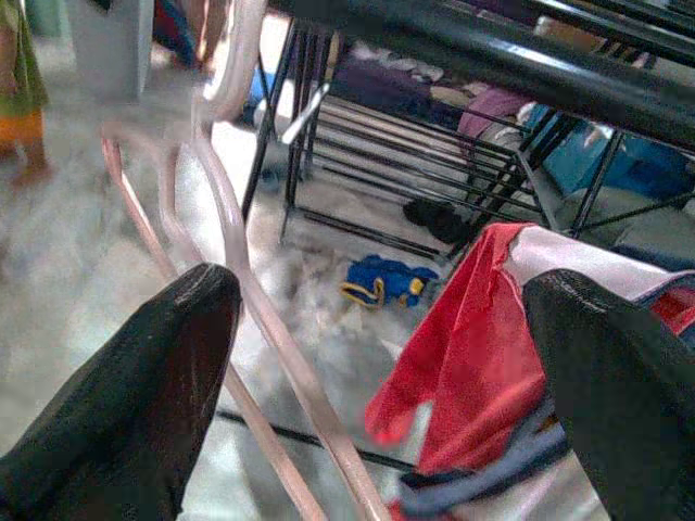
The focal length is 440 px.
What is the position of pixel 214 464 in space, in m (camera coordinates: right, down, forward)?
(-0.226, 0.357, 0.753)

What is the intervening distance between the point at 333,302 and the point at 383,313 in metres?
0.132

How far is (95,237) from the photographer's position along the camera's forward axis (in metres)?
1.092

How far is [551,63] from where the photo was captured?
0.472 feet

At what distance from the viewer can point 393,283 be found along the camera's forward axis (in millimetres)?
1174

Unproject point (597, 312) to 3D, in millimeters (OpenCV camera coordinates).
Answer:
(44, 10, 77)

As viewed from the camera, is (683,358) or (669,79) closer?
(683,358)

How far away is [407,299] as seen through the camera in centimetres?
117.1

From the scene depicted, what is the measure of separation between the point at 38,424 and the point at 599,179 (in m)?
0.824

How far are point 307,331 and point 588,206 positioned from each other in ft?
2.063

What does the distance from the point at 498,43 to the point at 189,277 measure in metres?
0.122

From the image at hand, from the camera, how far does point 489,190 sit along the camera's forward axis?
42.35 inches

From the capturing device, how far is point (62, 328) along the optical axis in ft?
2.894

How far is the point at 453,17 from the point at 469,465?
0.271 m

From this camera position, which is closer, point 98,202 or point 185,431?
point 185,431

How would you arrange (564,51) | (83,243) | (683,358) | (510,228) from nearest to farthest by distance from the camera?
(683,358) → (564,51) → (510,228) → (83,243)

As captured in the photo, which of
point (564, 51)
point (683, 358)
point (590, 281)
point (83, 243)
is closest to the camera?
point (683, 358)

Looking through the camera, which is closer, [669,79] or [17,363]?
[669,79]

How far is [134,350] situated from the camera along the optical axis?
0.064 metres

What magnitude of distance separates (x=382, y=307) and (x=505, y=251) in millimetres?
872

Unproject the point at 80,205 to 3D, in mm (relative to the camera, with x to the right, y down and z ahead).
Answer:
(-708, -135, 1168)

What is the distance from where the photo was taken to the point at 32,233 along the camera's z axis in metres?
1.050

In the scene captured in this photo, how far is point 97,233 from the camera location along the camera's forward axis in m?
1.103
